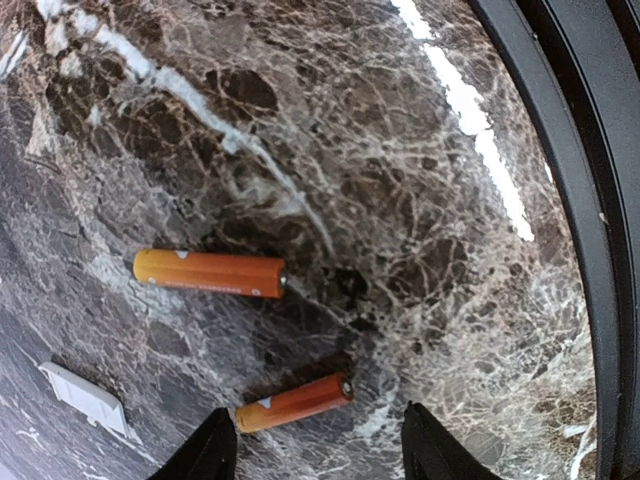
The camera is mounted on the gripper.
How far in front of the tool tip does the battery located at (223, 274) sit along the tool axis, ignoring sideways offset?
0.011 metres
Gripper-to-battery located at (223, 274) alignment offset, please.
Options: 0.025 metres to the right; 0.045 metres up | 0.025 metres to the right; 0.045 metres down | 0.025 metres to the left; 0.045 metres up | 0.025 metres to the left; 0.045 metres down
0.025 metres to the left; 0.045 metres up
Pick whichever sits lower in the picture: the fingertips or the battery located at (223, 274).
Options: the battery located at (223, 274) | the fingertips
the fingertips
